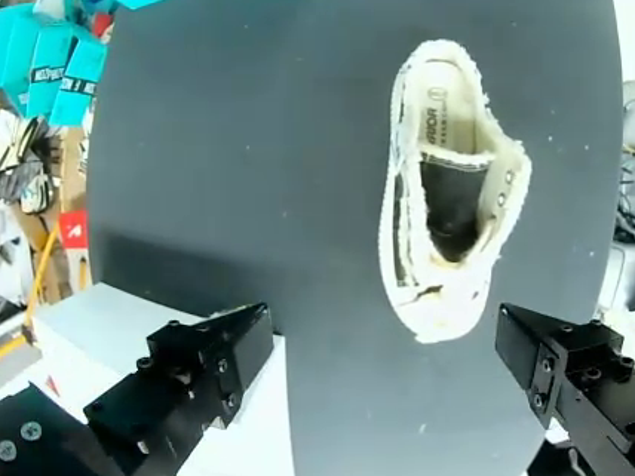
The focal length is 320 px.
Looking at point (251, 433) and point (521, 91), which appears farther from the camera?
point (251, 433)

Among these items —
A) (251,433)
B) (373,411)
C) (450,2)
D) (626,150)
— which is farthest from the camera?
(626,150)

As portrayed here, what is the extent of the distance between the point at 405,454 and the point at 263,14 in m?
0.572

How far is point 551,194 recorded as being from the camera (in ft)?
0.829

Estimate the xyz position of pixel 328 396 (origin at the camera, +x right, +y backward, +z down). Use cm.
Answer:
(0.5, -34.4, 19.1)

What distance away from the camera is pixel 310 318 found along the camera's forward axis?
1.066ft

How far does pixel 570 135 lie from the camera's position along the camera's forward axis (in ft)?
0.770

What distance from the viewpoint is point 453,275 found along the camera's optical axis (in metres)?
0.206

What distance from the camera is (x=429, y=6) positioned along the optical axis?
0.236m

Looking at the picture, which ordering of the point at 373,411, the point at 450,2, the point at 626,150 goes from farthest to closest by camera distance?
1. the point at 626,150
2. the point at 373,411
3. the point at 450,2

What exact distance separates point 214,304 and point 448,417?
0.314 metres

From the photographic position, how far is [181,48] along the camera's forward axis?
0.958 ft

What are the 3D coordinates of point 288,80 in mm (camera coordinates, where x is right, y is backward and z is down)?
(-34, -279, -151)

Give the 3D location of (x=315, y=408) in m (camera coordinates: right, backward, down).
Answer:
(-0.012, -0.352, 0.213)

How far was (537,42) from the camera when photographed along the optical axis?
0.219 m

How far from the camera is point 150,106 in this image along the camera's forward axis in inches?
12.29

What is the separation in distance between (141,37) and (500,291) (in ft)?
1.729

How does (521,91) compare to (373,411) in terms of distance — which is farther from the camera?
(373,411)

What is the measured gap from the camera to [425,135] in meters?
0.247

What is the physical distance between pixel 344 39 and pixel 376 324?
0.947 ft

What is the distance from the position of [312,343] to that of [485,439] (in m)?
0.287

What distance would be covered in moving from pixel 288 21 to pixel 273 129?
0.117 meters

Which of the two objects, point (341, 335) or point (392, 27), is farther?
point (341, 335)
